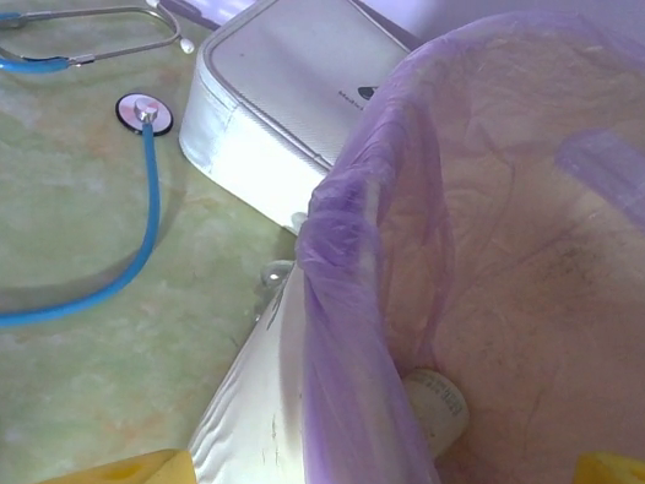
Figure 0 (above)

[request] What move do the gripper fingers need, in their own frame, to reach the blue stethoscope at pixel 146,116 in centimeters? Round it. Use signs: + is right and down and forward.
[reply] -21, +0, +37
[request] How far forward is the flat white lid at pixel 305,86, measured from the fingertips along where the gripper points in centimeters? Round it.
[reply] 37
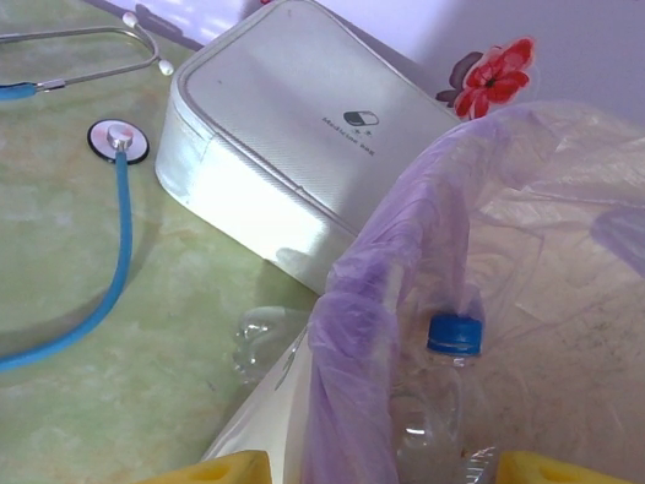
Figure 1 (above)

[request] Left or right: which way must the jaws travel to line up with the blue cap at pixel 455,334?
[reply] right
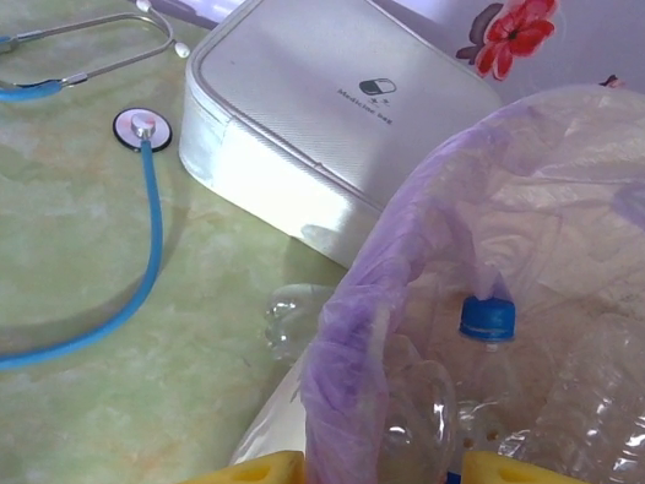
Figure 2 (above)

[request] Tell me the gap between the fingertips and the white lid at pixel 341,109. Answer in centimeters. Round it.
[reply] 35
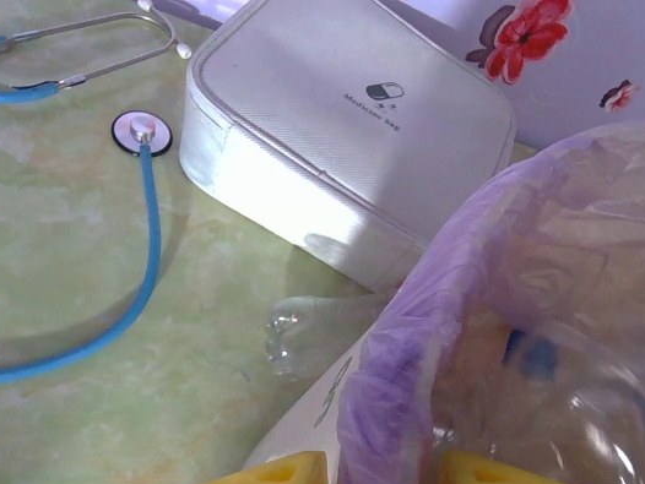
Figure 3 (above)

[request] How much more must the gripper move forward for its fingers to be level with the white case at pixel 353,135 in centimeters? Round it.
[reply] 32
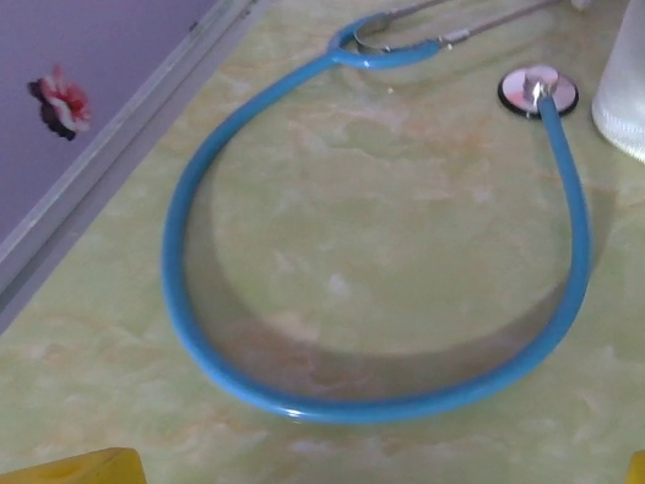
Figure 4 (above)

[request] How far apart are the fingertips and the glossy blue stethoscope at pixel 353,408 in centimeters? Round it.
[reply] 9
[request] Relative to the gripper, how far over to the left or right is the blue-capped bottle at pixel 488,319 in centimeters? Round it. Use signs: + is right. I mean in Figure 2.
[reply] +6
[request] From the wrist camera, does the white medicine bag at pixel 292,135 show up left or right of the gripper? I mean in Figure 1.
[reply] left
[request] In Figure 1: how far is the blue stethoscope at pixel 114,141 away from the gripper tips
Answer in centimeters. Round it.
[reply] 40
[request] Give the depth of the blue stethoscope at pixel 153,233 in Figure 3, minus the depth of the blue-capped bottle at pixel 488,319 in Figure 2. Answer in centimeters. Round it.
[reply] 9
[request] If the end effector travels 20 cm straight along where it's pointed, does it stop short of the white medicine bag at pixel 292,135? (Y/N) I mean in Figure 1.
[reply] Y.
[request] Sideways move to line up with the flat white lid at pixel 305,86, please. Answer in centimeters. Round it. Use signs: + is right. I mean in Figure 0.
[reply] -7
